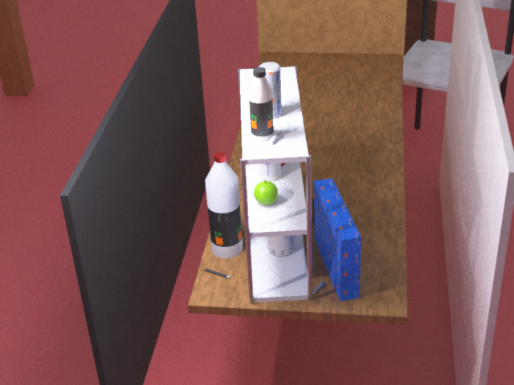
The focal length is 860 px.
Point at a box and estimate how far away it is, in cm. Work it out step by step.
Position in the image: (337, 239)
Endpoints: (314, 180), (359, 292)
Span in the image = sqrt((359 - 314)^2 + (292 - 180)^2) = 121 px
Actual span ≈ 32.8 cm
Depth = focal length * actual span / span in the image = 860 * 32.8 / 121 = 233.1 cm
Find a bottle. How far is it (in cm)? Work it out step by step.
Position in the image: (261, 107)
Endpoints: (259, 67), (263, 141)
Span in the image = sqrt((263 - 259)^2 + (141 - 67)^2) = 74 px
Actual span ≈ 18.1 cm
Depth = focal length * actual span / span in the image = 860 * 18.1 / 74 = 210.4 cm
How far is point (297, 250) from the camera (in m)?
2.371
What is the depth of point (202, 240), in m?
3.475
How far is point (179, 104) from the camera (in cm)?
321.6
